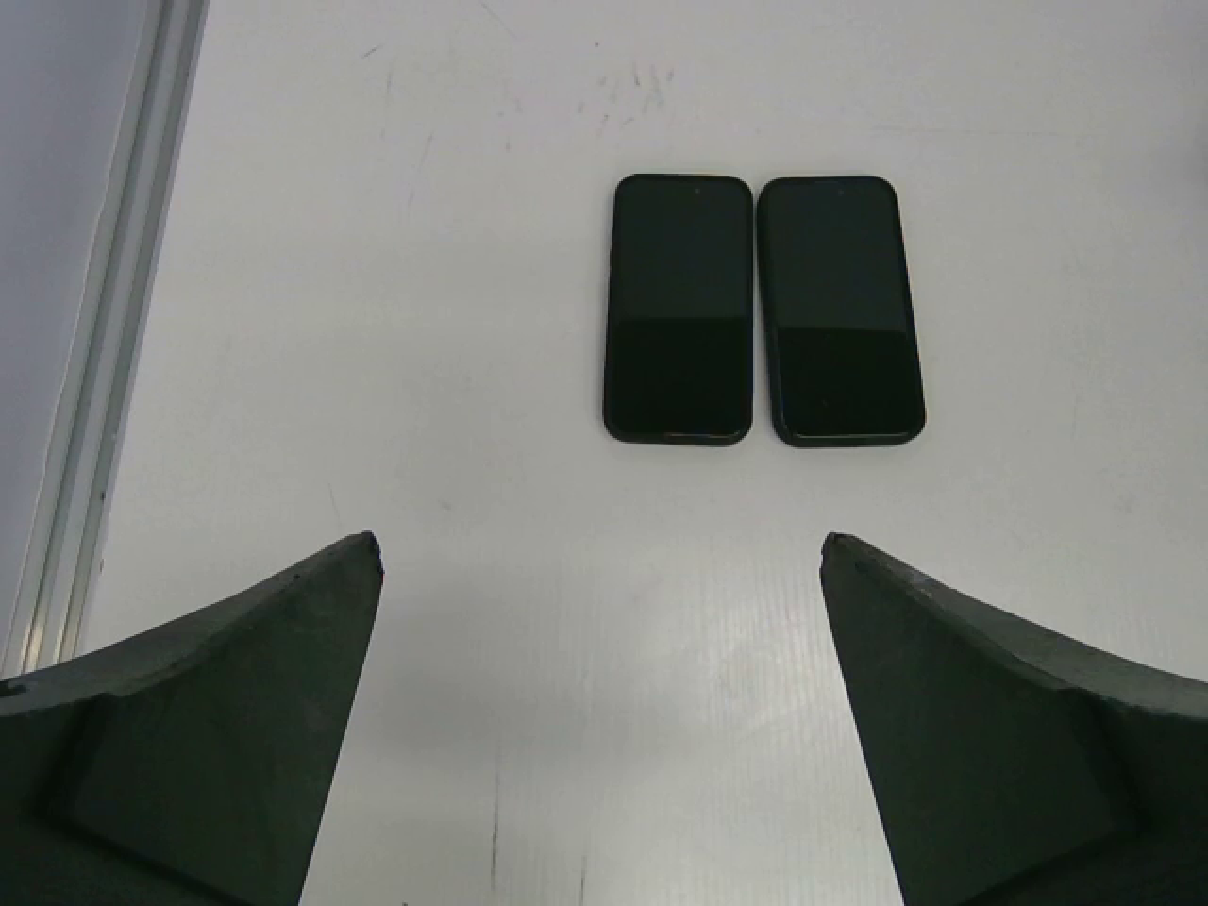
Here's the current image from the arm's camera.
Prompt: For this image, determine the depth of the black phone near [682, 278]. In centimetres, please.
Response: 39.0 cm

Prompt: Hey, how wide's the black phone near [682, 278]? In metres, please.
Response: 0.075 m

